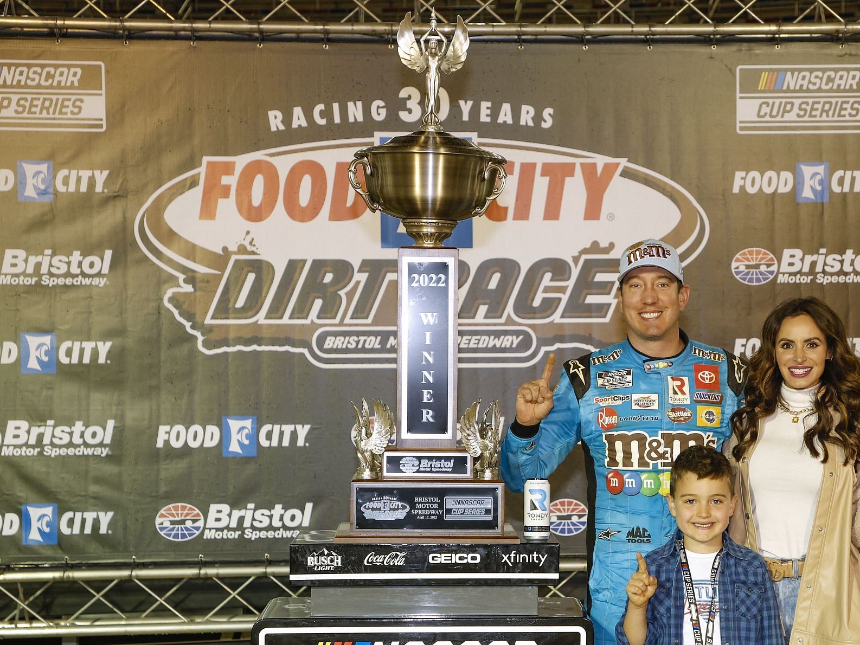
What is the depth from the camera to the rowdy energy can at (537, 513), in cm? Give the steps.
Opposite edges: (536, 479), (536, 540)
Actual span across the line of sight ≈ 15.1 cm
Span in the image = 540 - 479 = 61 px
Focal length ≈ 940 px
Depth = focal length · actual span / span in the image = 940 · 15.1 / 61 = 232.7 cm
